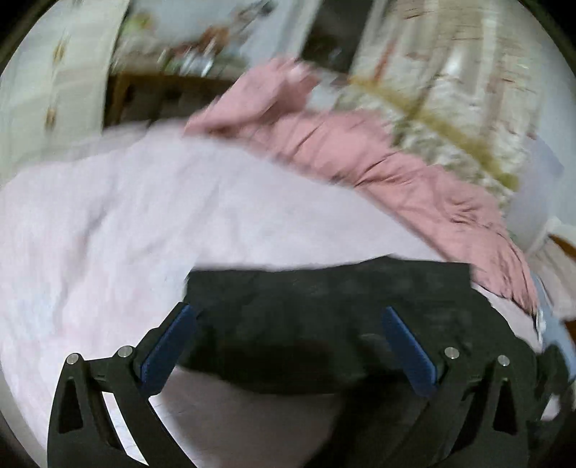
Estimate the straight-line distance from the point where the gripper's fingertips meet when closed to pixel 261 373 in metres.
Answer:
0.07

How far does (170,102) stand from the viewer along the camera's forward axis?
43.16 inches

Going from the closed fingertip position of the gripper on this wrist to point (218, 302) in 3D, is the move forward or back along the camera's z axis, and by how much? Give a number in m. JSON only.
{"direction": "forward", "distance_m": 0.054}

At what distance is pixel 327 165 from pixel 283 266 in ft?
1.26

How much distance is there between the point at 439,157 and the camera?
2.968ft

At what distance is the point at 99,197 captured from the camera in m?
0.24

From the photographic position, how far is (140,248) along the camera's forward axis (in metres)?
0.21

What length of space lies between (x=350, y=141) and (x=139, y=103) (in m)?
1.28

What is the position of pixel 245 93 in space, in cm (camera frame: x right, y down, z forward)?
(-11.8, -42.3, 52.9)

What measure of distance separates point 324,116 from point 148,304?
848mm

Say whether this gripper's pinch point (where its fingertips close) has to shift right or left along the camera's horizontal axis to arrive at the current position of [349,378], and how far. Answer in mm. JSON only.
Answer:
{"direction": "right", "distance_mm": 50}

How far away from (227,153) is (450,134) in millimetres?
1088

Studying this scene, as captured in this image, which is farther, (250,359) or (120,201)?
(120,201)

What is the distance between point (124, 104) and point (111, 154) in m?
0.82

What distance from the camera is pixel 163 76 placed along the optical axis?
78.6cm

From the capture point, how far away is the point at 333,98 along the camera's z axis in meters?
1.09

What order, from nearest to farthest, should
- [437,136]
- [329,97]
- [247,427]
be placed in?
[247,427], [437,136], [329,97]

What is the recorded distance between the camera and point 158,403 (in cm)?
10.5

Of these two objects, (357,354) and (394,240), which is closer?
(357,354)

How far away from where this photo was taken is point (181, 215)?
0.916ft

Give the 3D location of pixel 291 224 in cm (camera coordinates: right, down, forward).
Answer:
(0.8, -2.6, 35.4)

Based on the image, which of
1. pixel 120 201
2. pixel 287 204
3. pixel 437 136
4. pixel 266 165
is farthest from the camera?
pixel 437 136

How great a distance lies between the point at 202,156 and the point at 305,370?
47.4 centimetres

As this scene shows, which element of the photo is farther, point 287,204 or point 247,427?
point 287,204

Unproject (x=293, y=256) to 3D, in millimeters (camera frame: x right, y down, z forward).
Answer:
(9, 21, 291)

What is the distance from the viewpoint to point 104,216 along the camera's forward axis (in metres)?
0.22

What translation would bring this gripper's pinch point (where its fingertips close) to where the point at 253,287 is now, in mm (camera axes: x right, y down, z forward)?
(-31, 11, 77)
